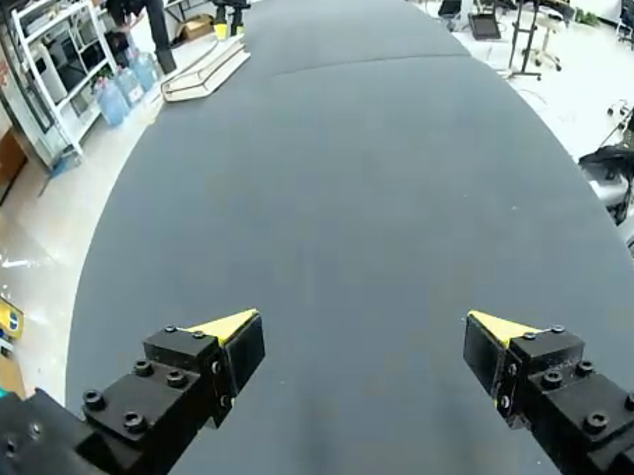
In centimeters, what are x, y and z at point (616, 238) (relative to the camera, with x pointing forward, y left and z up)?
(20.6, -33.4, -1.1)

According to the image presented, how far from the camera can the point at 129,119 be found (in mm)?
2620

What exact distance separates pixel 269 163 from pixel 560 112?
217.1cm

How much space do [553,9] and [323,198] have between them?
2736 millimetres

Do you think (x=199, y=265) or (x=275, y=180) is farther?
(x=275, y=180)

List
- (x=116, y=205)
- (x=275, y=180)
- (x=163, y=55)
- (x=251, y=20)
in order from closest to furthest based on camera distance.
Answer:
(x=275, y=180), (x=116, y=205), (x=251, y=20), (x=163, y=55)

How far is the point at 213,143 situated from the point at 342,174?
0.734 ft

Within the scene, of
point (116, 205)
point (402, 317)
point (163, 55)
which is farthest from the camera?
point (163, 55)

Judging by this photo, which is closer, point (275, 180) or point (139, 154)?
point (275, 180)

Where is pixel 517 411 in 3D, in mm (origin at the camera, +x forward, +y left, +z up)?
(61, -55, -53)

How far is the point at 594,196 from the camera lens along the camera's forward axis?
0.24m

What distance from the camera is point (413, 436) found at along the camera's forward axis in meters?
0.18

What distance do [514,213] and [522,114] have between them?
209 millimetres

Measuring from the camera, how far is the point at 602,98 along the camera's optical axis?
1428mm

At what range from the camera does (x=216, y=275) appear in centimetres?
29.2

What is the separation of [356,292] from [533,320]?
0.16 metres

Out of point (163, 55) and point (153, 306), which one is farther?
point (163, 55)

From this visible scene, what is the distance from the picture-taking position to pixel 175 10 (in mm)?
3786

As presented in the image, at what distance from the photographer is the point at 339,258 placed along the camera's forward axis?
0.28 meters

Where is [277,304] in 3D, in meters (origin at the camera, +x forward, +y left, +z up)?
(0.262, 0.036, -0.060)

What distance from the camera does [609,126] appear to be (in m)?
1.26

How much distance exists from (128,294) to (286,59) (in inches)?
21.57

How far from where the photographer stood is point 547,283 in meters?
0.21
